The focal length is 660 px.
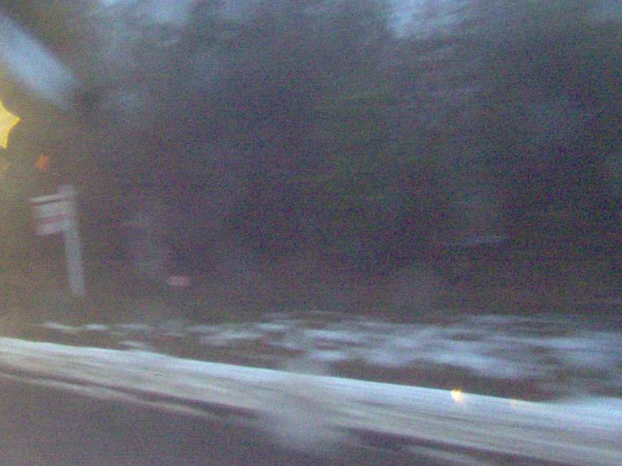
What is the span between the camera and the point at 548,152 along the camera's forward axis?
7808mm

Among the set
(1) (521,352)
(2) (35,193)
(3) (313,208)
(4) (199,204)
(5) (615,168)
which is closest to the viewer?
(1) (521,352)

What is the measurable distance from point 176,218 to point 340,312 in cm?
362

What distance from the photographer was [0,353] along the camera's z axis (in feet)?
30.2

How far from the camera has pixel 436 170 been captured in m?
8.55

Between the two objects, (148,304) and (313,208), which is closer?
(313,208)

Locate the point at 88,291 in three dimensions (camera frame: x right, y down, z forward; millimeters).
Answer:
(-4049, 1038, 11615)

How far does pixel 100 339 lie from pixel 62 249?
503 cm

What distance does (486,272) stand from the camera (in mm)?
8237

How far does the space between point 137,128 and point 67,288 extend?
11.4ft

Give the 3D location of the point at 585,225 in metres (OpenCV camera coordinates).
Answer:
(2.89, -0.08, 7.82)

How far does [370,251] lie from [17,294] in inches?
300

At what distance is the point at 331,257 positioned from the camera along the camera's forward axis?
9.39m

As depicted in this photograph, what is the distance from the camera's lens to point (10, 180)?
11.5 m

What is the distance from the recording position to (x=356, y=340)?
7.99 m

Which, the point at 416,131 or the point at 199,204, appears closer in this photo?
the point at 416,131

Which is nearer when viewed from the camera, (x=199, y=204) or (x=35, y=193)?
(x=199, y=204)

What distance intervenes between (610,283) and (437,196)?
6.89 feet

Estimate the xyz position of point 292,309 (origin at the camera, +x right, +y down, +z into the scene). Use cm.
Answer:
(-27, 101, 915)

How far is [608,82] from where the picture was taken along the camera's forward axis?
6.02 m

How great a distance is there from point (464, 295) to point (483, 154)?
1.67m

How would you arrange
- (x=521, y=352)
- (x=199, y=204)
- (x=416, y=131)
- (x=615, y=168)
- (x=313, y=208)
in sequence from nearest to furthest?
(x=521, y=352) < (x=615, y=168) < (x=416, y=131) < (x=313, y=208) < (x=199, y=204)

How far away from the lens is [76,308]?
11.3 metres
